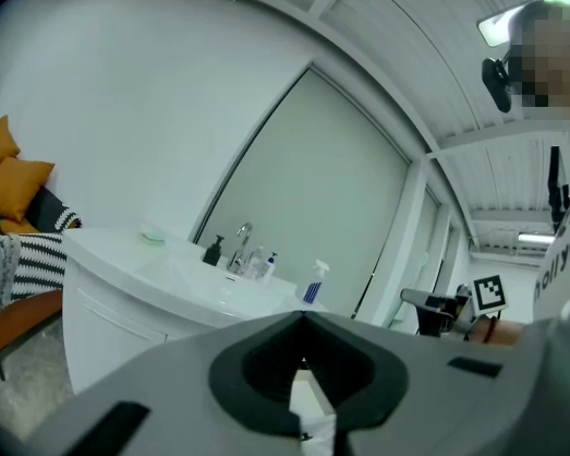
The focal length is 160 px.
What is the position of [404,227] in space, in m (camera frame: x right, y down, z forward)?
(1.211, -0.010, 1.417)

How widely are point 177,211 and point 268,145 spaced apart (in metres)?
0.720

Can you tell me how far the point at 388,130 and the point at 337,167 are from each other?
90.8 centimetres

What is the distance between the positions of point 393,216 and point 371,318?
1088 mm

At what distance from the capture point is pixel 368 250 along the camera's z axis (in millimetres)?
1449

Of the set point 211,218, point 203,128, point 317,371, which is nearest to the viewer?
point 317,371

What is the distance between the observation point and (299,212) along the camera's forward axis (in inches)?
46.51

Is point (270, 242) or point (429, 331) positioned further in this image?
point (270, 242)

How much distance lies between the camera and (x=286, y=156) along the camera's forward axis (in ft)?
3.709

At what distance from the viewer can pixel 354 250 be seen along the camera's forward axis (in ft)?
4.543

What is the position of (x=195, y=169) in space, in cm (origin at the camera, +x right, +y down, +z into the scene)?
(-46.2, -29.7, 78.4)

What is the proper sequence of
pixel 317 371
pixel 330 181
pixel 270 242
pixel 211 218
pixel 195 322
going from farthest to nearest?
pixel 330 181 → pixel 270 242 → pixel 211 218 → pixel 195 322 → pixel 317 371

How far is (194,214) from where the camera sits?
793 millimetres

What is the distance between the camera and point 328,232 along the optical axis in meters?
1.276

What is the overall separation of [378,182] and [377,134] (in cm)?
54.5

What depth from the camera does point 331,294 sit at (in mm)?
1328

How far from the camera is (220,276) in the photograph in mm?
730

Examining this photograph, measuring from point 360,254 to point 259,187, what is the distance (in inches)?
41.73

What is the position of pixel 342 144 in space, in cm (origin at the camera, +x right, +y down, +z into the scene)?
(48.9, -73.3, 129.0)

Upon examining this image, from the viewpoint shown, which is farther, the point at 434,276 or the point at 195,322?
the point at 434,276

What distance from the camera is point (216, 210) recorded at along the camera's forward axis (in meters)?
0.996

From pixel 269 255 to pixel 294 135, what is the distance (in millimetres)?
899

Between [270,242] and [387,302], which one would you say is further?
[387,302]
